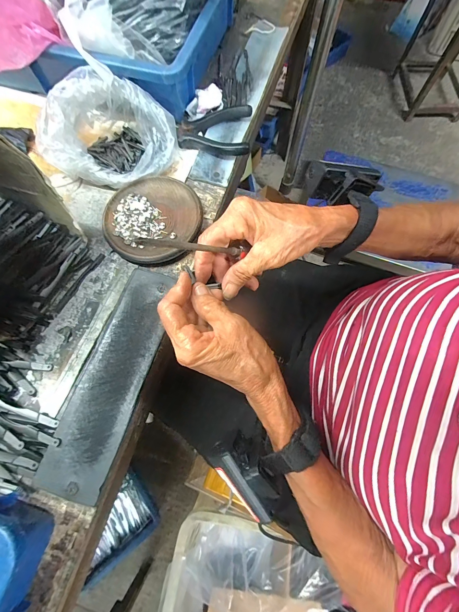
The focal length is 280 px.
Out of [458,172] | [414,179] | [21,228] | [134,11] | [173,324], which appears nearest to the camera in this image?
[173,324]

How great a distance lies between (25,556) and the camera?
0.727 feet

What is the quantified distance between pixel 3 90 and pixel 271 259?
512mm

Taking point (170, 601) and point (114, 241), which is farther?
point (170, 601)

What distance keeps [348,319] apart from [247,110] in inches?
11.77

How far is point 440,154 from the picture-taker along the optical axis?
3.975 feet

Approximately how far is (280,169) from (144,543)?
4.411 feet

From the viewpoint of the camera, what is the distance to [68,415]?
0.837 ft

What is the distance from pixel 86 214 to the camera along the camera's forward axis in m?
0.344

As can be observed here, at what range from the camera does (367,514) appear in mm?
224

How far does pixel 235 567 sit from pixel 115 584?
35.9cm

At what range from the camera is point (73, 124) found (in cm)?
33.0

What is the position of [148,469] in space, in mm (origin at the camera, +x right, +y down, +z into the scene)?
(-224, 454, 779)

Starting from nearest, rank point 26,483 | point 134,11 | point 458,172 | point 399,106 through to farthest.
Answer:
point 26,483
point 134,11
point 458,172
point 399,106

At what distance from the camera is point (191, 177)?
1.184 feet

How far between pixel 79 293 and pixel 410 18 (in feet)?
6.895

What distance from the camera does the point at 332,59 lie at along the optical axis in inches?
54.54

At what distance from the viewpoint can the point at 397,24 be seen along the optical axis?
146.4 centimetres

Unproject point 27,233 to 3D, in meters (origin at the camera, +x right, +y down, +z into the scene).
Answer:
(-0.213, -0.077, 0.296)

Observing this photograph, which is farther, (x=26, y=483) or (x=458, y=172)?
(x=458, y=172)

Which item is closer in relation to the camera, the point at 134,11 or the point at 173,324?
the point at 173,324

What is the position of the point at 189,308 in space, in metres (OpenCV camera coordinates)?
(-0.034, 0.002, 0.240)

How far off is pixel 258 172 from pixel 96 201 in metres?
0.980
